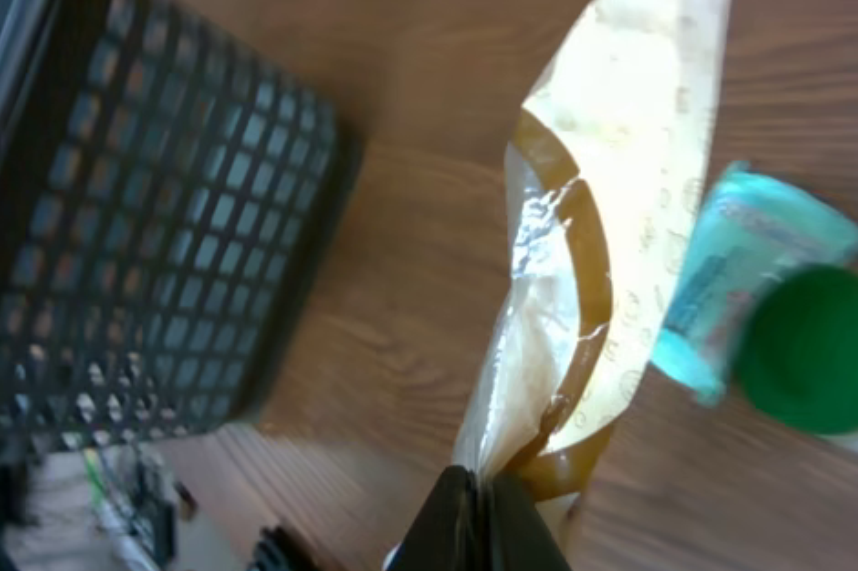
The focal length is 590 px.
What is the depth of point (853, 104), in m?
0.320
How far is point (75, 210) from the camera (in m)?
0.403
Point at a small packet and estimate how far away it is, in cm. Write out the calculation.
Location: (771, 230)
Edges: (665, 373), (806, 194)
Apparent size = √((806 − 665)² + (373 − 194)²) = 228 px
True size ≈ 12.1 cm
Distance from the camera = focal length × true size ÷ apparent size = 590 × 12.1 ÷ 228 = 31.3 cm
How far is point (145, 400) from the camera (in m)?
0.506
